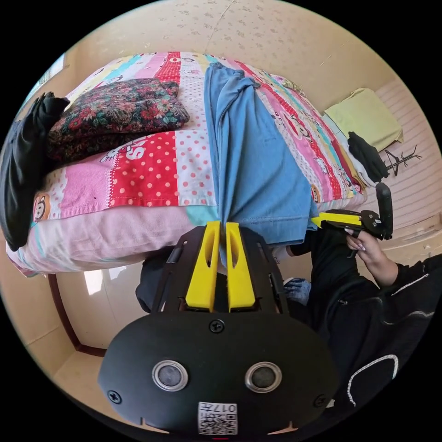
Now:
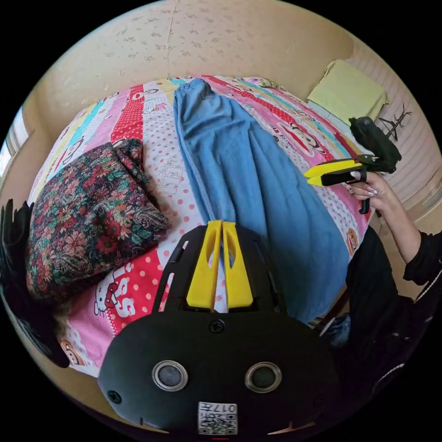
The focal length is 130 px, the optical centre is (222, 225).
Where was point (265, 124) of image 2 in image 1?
[270, 107]
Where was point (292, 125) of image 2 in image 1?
[292, 117]
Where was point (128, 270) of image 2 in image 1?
[149, 136]
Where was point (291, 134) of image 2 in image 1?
[288, 120]
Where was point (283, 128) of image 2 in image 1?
[284, 115]
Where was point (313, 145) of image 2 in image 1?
[304, 134]
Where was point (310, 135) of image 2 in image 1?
[305, 128]
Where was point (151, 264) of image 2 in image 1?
[169, 135]
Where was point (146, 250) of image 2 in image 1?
[168, 129]
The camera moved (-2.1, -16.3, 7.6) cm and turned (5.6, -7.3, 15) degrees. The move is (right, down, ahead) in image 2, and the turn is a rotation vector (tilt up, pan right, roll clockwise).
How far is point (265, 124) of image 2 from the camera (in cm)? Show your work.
In image 1: (270, 107)
Lens distortion: too large to triangulate
Estimated depth ≈ 34.9 cm
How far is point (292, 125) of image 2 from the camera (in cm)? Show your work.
In image 1: (292, 117)
Lens distortion: too large to triangulate
Estimated depth ≈ 37.7 cm
